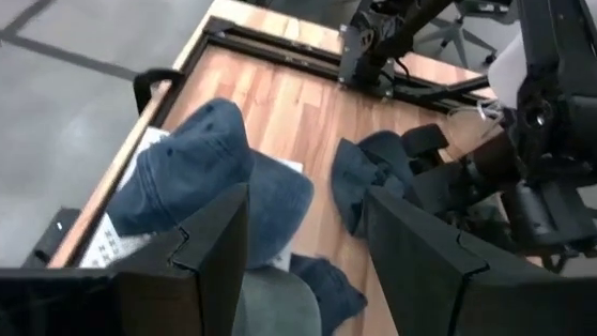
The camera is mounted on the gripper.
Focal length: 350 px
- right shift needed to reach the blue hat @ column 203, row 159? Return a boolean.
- False
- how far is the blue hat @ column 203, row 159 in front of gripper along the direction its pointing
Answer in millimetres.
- 248 mm
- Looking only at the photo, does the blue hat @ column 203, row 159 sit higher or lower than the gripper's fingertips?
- Higher
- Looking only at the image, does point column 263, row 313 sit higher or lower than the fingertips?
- Lower
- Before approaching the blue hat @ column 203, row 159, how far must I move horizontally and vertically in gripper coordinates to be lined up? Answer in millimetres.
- Left 91 mm; down 85 mm
